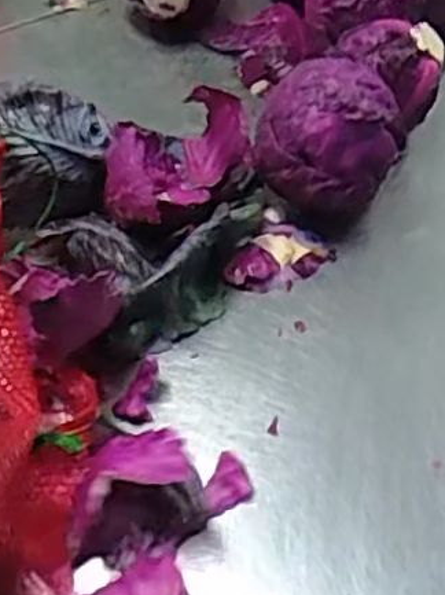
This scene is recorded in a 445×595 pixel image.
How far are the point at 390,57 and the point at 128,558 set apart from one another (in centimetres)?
43.1

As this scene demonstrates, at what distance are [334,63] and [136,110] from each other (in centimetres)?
25.4

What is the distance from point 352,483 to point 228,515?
0.08m

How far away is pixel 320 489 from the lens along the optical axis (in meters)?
0.51

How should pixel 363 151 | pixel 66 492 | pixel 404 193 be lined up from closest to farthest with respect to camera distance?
pixel 66 492, pixel 363 151, pixel 404 193

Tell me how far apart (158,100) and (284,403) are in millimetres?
370

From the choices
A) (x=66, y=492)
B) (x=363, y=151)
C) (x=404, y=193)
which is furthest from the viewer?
(x=404, y=193)

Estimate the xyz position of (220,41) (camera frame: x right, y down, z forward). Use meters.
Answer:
(-0.002, -0.252, 0.819)

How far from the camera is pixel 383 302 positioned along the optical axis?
60.7 cm

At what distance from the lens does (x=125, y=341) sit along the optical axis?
581 millimetres

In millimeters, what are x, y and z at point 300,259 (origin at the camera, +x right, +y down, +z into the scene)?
(59, -29, 630)

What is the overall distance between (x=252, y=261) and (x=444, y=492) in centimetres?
21.3

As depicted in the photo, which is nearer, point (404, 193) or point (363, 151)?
point (363, 151)

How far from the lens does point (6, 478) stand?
16.07 inches

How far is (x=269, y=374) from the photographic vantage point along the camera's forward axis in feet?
1.88

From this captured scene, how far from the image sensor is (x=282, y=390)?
1.849 ft

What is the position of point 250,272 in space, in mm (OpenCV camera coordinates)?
(21, -18, 619)

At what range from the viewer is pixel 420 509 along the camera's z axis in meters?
0.51

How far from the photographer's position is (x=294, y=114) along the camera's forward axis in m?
0.60

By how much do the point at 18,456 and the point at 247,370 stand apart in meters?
0.19

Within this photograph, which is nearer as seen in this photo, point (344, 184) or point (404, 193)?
point (344, 184)

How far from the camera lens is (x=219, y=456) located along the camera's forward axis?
52.9 cm
